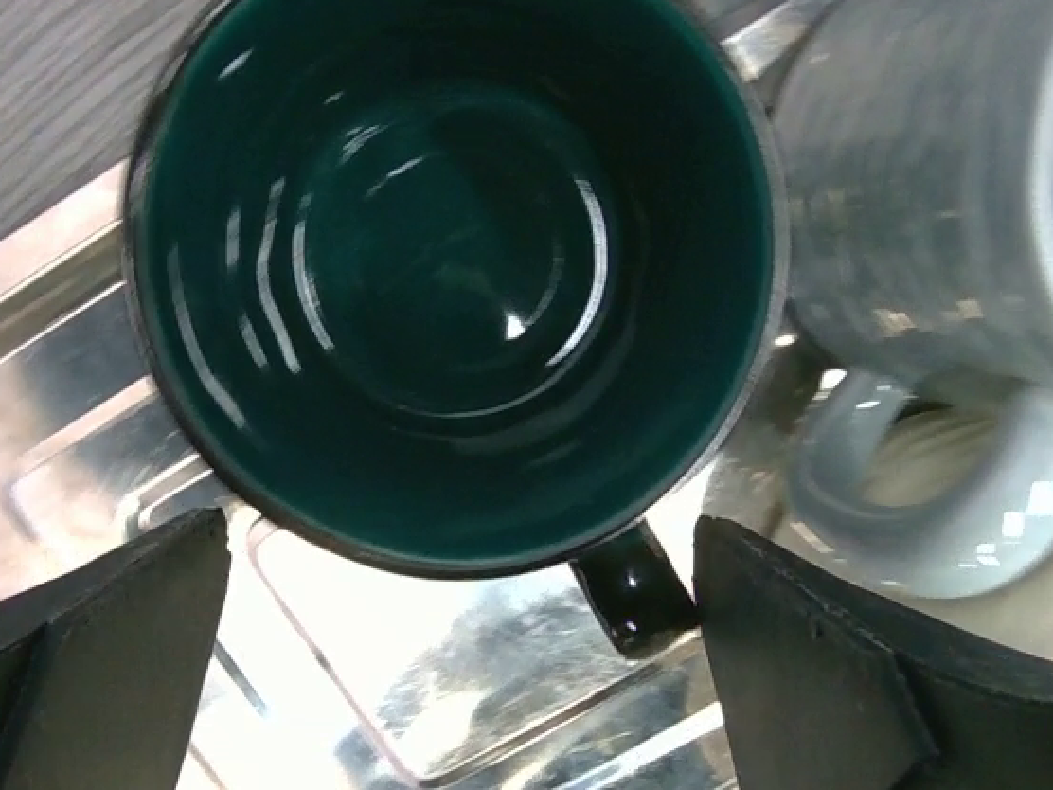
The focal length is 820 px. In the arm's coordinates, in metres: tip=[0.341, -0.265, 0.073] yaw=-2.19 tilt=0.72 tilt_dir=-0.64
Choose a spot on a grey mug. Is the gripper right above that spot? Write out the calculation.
Grey mug: pixel (1025, 118)
Where the gripper would land: (457, 533)
Offset right in the image ≈ 0.076 m
Offset up in the image ≈ 0.066 m
Image right, in the arm's axes = (cos(yaw), sin(yaw)) = (cos(-2.19), sin(-2.19)) = (-0.580, -0.814)
Image up, in the arm's axes = (-sin(yaw), cos(yaw)) = (0.814, -0.580)
Move = offset right * image right + offset up * image up = 0.076 * (-0.580, -0.814) + 0.066 * (0.814, -0.580) = (0.010, -0.100) m
Goal = tip + move = (0.341, -0.265) + (0.010, -0.100) = (0.351, -0.365) m
Length of the move = sqrt(0.010^2 + (-0.100)^2) = 0.100 m
Lined up (within 0.02 m)? 0.100 >= 0.02, so no
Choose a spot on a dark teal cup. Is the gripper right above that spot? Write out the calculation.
Dark teal cup: pixel (457, 235)
Where the gripper would land: (457, 533)
Offset right in the image ≈ 0.001 m
Offset up in the image ≈ 0.054 m
Image right, in the arm's axes = (cos(yaw), sin(yaw)) = (cos(-2.19), sin(-2.19)) = (-0.580, -0.814)
Image up, in the arm's axes = (-sin(yaw), cos(yaw)) = (0.814, -0.580)
Move = offset right * image right + offset up * image up = 0.001 * (-0.580, -0.814) + 0.054 * (0.814, -0.580) = (0.043, -0.032) m
Goal = tip + move = (0.341, -0.265) + (0.043, -0.032) = (0.384, -0.297) m
Length of the move = sqrt(0.043^2 + (-0.032)^2) = 0.054 m
Lined up (within 0.02 m)? 0.054 >= 0.02, so no
